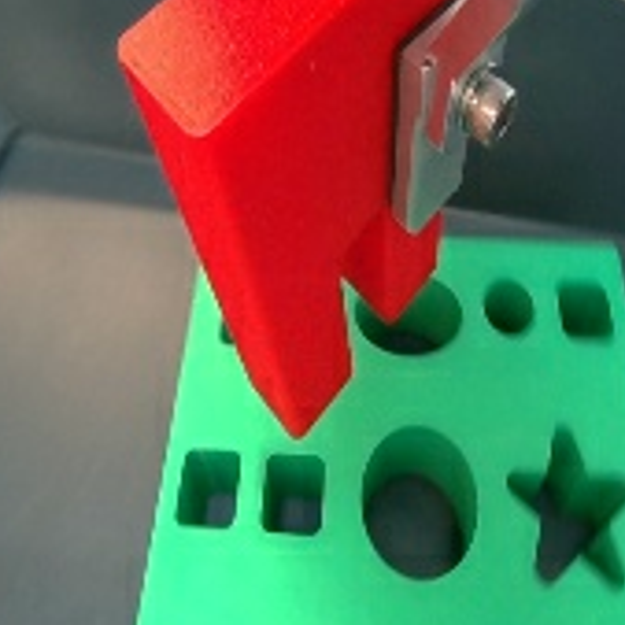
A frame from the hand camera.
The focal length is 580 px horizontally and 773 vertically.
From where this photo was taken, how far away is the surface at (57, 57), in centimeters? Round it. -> Maybe 40 centimeters.
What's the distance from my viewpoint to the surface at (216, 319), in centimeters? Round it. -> 30 centimeters from the camera.
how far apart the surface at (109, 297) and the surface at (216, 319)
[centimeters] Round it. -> Straight line: 11 centimeters.
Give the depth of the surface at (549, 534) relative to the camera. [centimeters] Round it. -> About 30 centimeters from the camera.
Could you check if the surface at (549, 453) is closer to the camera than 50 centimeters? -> Yes.
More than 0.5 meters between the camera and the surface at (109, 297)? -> No.
